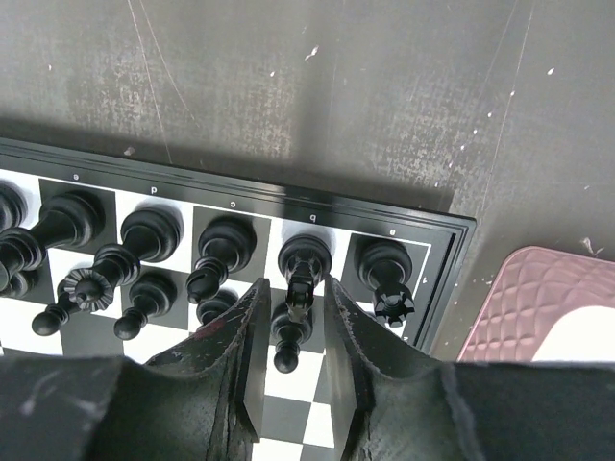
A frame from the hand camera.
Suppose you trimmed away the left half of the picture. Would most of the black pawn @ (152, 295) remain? no
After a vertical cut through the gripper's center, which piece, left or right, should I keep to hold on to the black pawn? left
